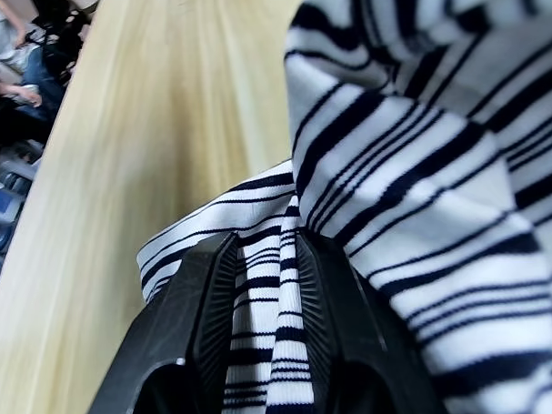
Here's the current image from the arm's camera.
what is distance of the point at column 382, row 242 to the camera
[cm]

Depth: 6.6 cm.

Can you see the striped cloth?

yes

